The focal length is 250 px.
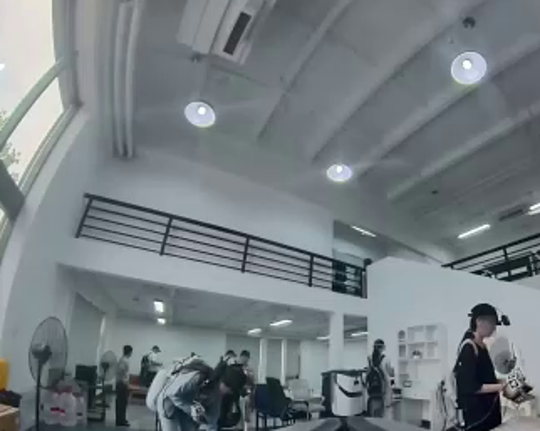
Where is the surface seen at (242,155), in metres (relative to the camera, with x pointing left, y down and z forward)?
(0.629, -1.352, 5.947)

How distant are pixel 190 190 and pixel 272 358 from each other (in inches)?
223.19

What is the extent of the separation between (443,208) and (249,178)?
5.494 meters

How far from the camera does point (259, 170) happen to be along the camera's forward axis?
594.9 cm

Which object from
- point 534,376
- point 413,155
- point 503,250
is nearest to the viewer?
point 534,376

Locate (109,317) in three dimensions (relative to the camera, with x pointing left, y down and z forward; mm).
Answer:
(4597, 2526, 6426)

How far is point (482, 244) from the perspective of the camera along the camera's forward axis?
262.16 inches

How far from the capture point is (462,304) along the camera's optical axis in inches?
119.36

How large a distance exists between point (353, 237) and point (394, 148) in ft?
9.487

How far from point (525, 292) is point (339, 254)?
4.865 metres

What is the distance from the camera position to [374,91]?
177.05 inches

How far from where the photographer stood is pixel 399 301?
416.8 centimetres

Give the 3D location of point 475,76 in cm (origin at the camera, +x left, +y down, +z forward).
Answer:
(-254.5, -209.6, 266.6)

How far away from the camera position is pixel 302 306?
15.230 feet

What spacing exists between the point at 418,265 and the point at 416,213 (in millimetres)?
3393

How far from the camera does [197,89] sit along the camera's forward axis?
4.987 metres

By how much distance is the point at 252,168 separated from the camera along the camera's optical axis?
5893 millimetres

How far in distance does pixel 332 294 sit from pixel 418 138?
3972 mm

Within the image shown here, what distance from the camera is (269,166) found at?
607.4 centimetres

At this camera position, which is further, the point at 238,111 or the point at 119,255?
the point at 238,111

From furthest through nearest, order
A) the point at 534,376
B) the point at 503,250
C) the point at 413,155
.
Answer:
the point at 413,155
the point at 503,250
the point at 534,376

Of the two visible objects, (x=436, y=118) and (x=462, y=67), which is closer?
(x=462, y=67)
